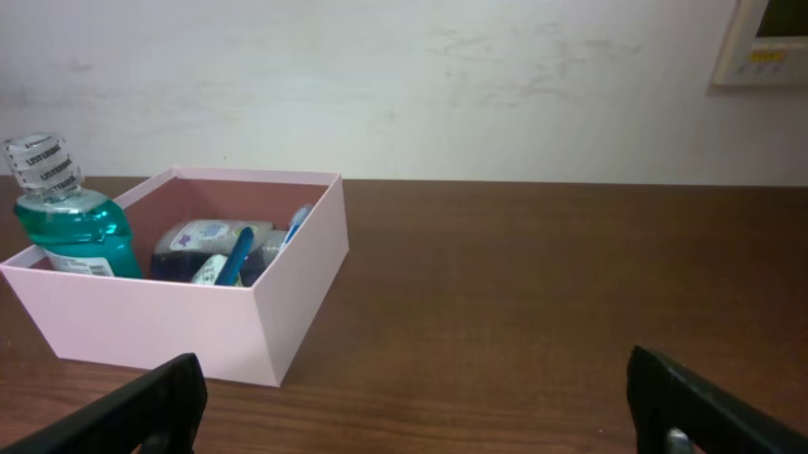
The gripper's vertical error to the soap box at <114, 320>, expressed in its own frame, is 11.0 cm down.
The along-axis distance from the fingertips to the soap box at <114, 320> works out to 16.0 cm.
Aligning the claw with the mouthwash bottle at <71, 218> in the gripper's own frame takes 21.5 cm left and 3.4 cm down.
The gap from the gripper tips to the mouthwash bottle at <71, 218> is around 27.5 cm.
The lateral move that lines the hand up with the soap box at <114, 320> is 20.4 cm left.
